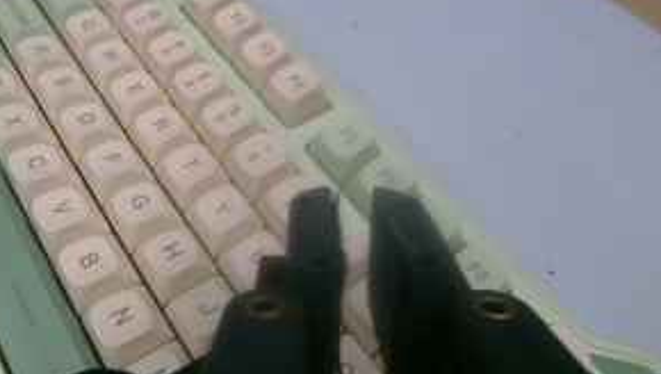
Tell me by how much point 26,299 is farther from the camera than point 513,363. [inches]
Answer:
2.3 inches.
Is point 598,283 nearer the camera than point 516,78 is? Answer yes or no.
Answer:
Yes.
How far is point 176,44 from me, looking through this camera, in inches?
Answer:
6.9 inches.
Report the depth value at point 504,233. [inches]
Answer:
7.7 inches.
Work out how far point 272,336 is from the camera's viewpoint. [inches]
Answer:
2.6 inches.
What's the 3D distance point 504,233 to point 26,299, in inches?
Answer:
6.4 inches.
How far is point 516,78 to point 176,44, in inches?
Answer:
6.7 inches.
